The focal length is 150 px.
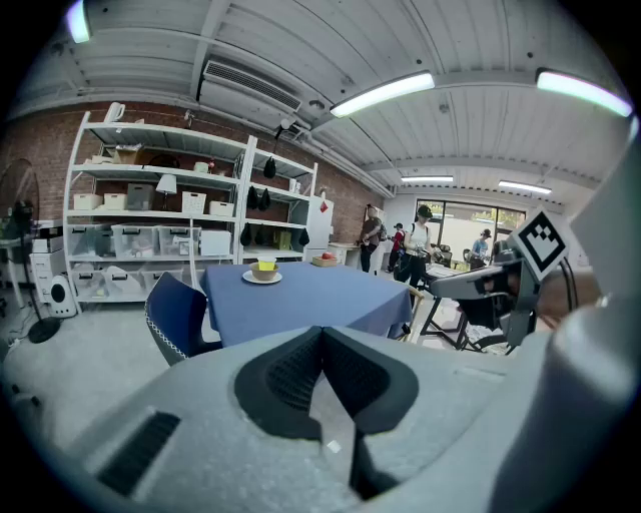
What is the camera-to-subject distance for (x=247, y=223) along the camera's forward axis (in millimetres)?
1609

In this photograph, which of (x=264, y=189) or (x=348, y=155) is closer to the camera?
(x=264, y=189)

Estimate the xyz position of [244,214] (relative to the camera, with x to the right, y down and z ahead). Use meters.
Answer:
(-0.865, -0.429, 1.585)

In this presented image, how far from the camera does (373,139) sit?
249.8 centimetres

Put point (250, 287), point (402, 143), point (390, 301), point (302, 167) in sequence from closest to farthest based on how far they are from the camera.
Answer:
point (250, 287), point (390, 301), point (302, 167), point (402, 143)

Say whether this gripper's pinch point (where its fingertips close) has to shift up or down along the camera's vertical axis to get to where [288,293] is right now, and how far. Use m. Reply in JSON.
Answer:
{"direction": "down", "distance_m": 0.083}

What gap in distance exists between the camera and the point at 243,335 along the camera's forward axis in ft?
0.85

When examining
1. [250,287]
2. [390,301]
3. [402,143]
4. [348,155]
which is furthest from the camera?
[348,155]

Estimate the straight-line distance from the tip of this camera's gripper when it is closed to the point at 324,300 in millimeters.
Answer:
383

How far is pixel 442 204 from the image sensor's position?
4.13 metres

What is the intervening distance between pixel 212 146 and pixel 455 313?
14.340 feet

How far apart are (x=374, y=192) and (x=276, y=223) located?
3.91 metres

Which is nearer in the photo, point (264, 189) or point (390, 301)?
point (390, 301)

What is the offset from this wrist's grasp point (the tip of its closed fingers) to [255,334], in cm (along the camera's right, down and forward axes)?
(-14.0, 11.1, 16.0)

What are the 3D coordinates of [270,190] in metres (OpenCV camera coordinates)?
(-0.625, -0.770, 1.756)

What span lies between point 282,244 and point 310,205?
0.74 meters

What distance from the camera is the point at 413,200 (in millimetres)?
4666

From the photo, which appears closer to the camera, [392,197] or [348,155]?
[348,155]

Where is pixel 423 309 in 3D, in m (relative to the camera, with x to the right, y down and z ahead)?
(1.676, 0.930, 2.133)

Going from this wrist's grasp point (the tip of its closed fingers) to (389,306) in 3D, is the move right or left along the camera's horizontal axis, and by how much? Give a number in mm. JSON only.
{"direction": "right", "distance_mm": 254}

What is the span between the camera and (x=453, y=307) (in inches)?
89.65

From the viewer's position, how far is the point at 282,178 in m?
2.45

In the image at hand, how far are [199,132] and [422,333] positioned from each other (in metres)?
3.27

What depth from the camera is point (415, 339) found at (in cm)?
139.8

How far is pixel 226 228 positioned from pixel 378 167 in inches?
145.49

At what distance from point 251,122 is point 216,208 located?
153.7 cm

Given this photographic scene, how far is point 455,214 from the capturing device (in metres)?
3.86
